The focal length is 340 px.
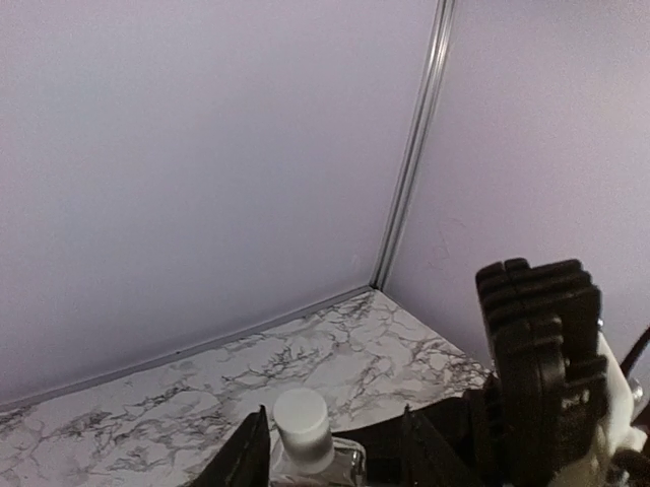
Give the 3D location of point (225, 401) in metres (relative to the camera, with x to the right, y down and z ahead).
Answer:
(-0.171, 0.245, 0.503)

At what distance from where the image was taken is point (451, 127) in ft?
2.285

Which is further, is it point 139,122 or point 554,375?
point 139,122

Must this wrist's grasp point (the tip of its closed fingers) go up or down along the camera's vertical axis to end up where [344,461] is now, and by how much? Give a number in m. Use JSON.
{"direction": "down", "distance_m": 0.025}

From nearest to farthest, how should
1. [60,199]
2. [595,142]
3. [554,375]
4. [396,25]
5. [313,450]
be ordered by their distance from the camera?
[554,375] → [313,450] → [60,199] → [595,142] → [396,25]

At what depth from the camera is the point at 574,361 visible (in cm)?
5.3

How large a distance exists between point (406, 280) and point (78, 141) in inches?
30.36

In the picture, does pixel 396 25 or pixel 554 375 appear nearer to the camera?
pixel 554 375

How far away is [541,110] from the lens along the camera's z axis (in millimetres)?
535

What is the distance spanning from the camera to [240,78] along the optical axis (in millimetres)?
446

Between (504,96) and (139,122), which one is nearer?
(139,122)

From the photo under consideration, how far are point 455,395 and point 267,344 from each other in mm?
377

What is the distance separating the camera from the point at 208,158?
47.6 centimetres

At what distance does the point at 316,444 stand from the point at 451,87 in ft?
2.510

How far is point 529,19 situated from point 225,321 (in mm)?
854

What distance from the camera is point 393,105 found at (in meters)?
0.674

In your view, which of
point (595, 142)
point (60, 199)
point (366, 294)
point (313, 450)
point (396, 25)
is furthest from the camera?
point (366, 294)

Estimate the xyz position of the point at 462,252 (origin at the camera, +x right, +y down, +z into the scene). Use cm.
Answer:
(29.5, 0.4, 73.5)

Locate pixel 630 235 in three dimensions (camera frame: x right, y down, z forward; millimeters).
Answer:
(531, -26, 450)

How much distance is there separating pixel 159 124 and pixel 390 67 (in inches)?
18.08

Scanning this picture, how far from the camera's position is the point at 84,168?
0.356 meters

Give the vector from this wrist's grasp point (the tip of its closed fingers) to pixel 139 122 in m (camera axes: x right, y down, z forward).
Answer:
(-0.253, -0.221, 0.289)

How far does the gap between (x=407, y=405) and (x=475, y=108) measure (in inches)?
23.90

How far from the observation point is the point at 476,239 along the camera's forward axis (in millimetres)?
704

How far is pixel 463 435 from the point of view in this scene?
0.359 feet

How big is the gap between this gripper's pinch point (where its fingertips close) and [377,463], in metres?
0.040

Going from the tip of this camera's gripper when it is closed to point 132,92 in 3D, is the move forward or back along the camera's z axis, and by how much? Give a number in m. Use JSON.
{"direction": "forward", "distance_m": 0.264}
